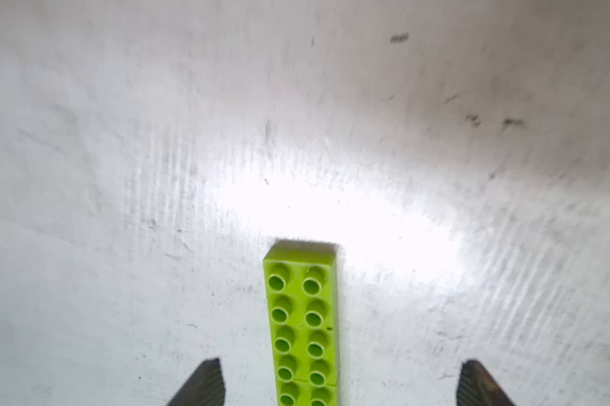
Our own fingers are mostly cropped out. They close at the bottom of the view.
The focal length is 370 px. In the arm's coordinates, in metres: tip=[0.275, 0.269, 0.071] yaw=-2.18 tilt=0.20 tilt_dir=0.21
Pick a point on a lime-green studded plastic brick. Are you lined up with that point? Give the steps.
Lime-green studded plastic brick: pixel (301, 271)
Where the gripper would land: (367, 248)
Gap right in the picture: about -0.027 m
Gap up in the picture: about -0.008 m
Picture right, in the arm's axes = (cos(yaw), sin(yaw)) = (cos(-2.18), sin(-2.18)) = (-0.572, -0.820)
Picture up, in the arm's axes = (-sin(yaw), cos(yaw)) = (0.820, -0.572)
Move = gap right * picture right + gap up * picture up = -0.027 * (-0.572, -0.820) + (-0.008) * (0.820, -0.572) = (0.009, 0.027) m
Target = tip + move = (0.275, 0.269) + (0.009, 0.027) = (0.284, 0.296) m
Distance to move = sqrt(0.009^2 + 0.027^2) = 0.028 m
Lined up (within 0.02 m)? 0.028 >= 0.02, so no
